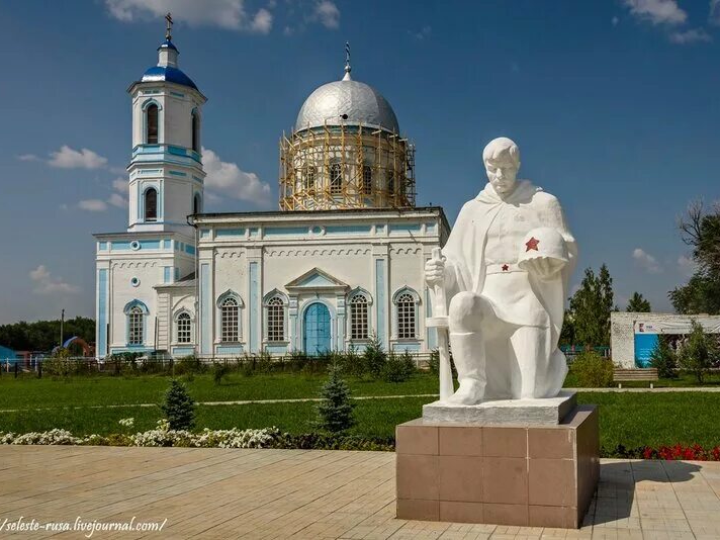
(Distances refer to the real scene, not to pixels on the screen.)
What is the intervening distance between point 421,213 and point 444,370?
27.9m

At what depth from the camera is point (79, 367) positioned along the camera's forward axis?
31031mm

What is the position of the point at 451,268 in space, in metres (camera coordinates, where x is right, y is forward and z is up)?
(0.75, 6.19, 0.01)

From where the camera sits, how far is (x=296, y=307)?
112ft

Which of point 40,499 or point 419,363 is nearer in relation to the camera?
point 40,499

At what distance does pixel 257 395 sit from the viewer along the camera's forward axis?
62.6ft

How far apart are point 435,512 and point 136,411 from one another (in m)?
11.4

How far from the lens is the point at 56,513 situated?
19.6ft

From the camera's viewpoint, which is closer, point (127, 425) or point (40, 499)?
point (40, 499)

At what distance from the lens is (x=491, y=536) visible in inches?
195

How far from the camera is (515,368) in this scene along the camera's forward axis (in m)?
5.97

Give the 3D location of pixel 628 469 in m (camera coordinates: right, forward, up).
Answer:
(2.66, 7.50, -1.98)

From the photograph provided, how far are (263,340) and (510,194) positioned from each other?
2858cm

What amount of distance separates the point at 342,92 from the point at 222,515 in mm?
35443

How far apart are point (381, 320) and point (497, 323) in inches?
1086

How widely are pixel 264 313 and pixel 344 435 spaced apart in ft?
80.7

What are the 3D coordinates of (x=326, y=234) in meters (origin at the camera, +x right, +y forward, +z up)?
(-1.53, 34.36, 1.63)

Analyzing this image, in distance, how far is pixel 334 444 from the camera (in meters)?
9.72

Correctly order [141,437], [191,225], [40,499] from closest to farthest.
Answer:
[40,499] < [141,437] < [191,225]

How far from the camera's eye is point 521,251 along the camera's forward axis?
19.7ft

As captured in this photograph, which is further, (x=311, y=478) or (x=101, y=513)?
(x=311, y=478)

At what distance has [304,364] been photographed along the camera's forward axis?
2957 centimetres

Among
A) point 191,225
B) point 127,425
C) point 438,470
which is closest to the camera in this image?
point 438,470
